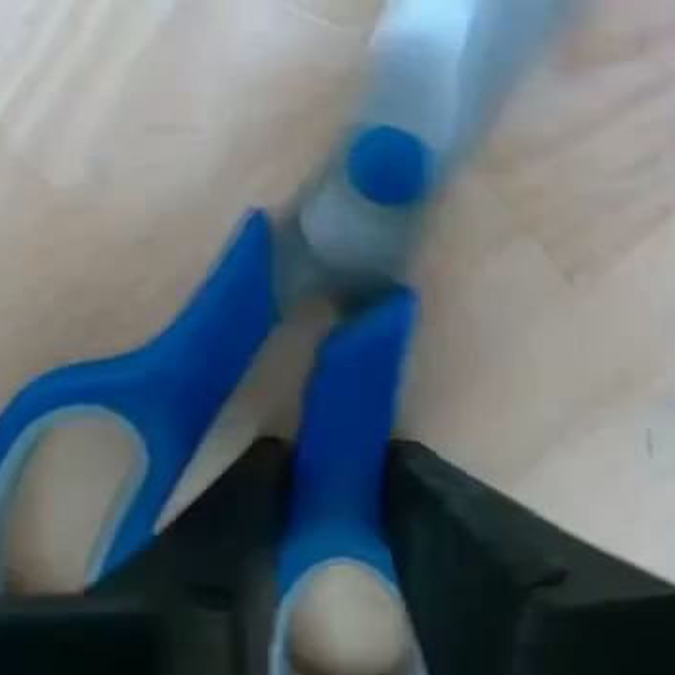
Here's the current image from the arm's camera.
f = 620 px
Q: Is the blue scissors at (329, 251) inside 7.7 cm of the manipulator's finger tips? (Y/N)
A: Y
